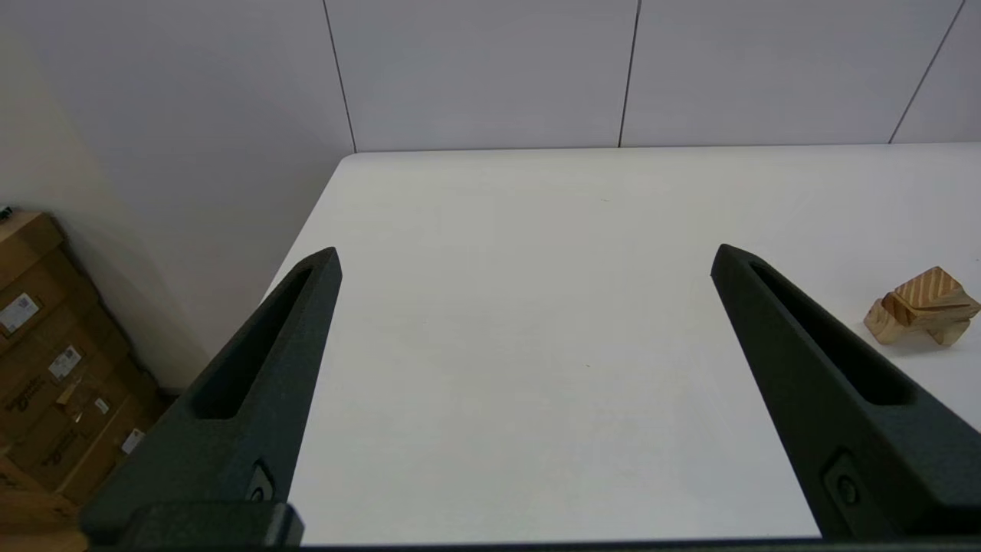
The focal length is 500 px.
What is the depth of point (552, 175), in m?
0.666
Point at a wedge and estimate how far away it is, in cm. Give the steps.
Position in the image: (928, 289)
Edge pixels: (895, 289), (952, 344)
Size in pixels = √((952 − 895)² + (344 − 289)²) = 79 px
Real size ≈ 6.9 cm
Distance from the camera = focal length × real size / size in pixels = 500 × 6.9 / 79 = 43.7 cm
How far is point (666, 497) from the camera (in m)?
0.329
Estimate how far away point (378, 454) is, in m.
0.355
